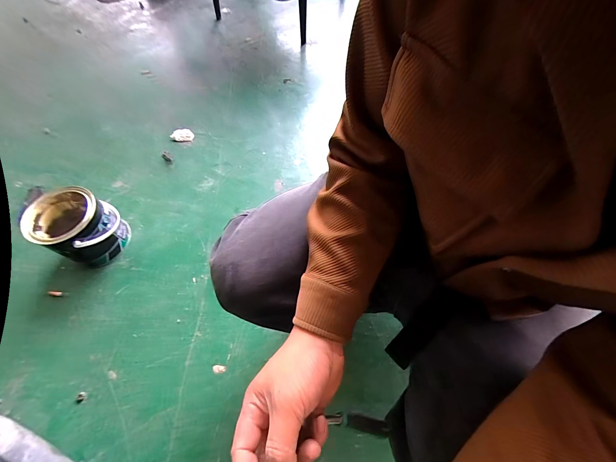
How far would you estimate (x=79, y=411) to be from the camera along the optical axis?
0.617 m

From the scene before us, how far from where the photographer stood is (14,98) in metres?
1.013

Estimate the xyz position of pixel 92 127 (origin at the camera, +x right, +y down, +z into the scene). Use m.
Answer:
(-0.769, -0.370, 0.996)

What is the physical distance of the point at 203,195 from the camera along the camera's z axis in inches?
34.08

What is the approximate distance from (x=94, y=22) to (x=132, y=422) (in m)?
1.614

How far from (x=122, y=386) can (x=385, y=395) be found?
23.55 inches

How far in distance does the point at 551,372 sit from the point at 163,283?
0.785 metres

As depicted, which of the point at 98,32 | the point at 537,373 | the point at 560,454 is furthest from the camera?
the point at 98,32

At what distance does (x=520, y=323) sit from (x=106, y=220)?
0.867 metres

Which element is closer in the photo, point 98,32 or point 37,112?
point 37,112

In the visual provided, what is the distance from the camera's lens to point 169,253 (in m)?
0.790

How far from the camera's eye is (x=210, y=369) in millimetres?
650

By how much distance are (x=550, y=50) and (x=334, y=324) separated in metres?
0.256

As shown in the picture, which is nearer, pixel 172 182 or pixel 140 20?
pixel 172 182

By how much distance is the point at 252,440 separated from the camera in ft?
0.856

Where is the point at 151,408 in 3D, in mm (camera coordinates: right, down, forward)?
(-348, 394, 618)

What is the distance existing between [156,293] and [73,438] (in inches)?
12.87

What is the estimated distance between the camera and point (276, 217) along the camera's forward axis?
41.7cm

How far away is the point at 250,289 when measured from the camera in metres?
0.388

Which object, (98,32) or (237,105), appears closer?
(237,105)

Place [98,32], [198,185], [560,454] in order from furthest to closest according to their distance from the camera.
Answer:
[98,32] > [198,185] > [560,454]

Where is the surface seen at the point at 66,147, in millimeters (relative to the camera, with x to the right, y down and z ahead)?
(-826, -285, 954)

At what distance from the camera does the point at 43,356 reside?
2.198 ft
